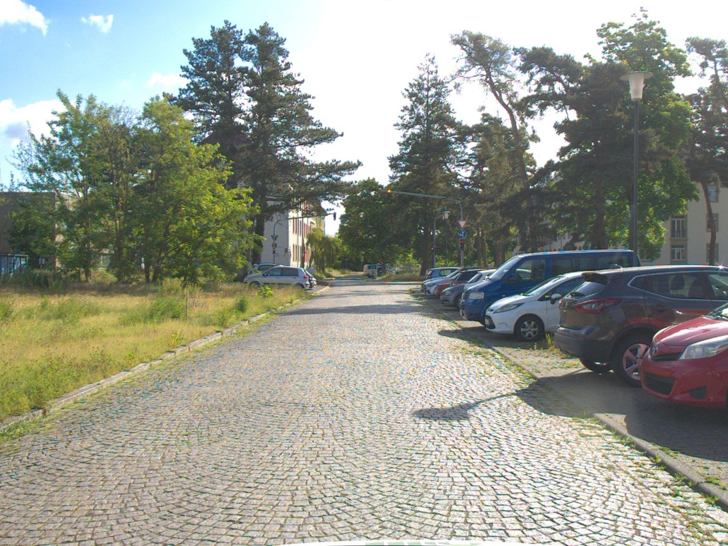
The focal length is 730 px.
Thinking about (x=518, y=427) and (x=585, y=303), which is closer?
(x=518, y=427)

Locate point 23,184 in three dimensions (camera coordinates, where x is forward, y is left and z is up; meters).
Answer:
(39.03, 17.82, 4.43)

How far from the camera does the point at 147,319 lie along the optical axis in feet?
57.2

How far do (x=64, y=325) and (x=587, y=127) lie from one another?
33316mm

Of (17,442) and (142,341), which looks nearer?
(17,442)

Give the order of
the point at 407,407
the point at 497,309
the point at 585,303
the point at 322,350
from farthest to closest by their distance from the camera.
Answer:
the point at 497,309 > the point at 322,350 > the point at 585,303 > the point at 407,407

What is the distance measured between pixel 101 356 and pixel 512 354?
7.06 metres

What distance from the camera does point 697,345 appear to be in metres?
7.61

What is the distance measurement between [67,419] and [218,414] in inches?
64.8

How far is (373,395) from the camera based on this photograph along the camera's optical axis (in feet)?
28.6

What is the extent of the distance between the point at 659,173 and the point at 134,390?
48689 millimetres

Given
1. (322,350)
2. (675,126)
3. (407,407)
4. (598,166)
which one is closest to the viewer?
(407,407)

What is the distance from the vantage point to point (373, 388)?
30.6 ft

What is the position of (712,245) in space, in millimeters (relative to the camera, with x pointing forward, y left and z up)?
(77793, -37425, 2804)

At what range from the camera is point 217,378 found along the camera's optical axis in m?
10.3

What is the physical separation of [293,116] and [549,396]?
2140 inches

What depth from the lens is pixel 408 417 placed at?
293 inches

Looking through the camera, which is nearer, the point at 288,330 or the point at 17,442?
the point at 17,442

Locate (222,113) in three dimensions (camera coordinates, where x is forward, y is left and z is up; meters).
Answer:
(57.53, 11.03, 11.87)

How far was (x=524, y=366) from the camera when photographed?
12.0 meters

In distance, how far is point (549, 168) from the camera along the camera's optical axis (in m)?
43.9

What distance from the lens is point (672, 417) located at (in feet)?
25.6

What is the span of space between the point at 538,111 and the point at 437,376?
34878 millimetres
